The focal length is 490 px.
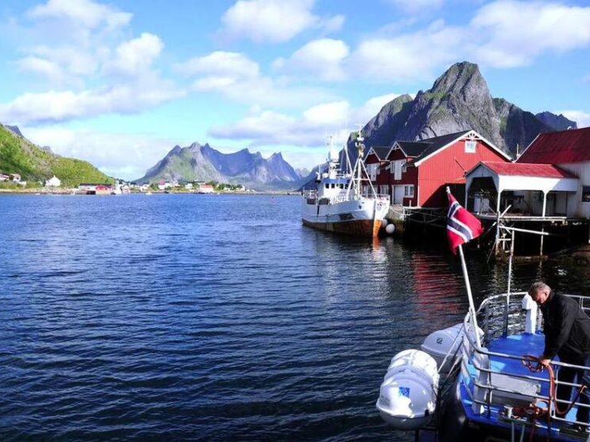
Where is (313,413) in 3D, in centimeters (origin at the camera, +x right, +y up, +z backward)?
(45, -463, -1182)

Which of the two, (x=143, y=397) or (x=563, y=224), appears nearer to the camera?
(x=143, y=397)

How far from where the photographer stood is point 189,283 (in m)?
26.9

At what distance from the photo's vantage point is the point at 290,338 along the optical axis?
17187 mm

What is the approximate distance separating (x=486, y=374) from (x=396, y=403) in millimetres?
1683

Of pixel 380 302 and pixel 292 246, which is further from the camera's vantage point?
pixel 292 246

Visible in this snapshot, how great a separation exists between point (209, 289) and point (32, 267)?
13503 millimetres

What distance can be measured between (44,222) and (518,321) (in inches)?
2540

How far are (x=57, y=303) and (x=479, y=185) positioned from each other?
36113 mm

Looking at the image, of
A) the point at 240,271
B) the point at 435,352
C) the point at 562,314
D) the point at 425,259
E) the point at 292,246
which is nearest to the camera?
the point at 562,314

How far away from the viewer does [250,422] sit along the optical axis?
1140 centimetres

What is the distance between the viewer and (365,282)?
28.0 m

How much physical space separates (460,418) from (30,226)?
63165 mm

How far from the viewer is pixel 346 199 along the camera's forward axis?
2176 inches

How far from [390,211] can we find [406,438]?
1631 inches

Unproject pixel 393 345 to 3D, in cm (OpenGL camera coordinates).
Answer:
(330, -417, -1650)

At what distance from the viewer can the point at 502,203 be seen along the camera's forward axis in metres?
44.4

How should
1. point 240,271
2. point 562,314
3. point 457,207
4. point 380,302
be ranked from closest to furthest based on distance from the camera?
point 562,314, point 457,207, point 380,302, point 240,271

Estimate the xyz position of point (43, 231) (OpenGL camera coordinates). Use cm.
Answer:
(-2772, -121, -5417)

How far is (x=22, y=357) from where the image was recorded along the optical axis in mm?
15138

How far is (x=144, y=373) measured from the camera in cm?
1401

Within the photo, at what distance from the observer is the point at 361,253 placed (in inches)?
1605
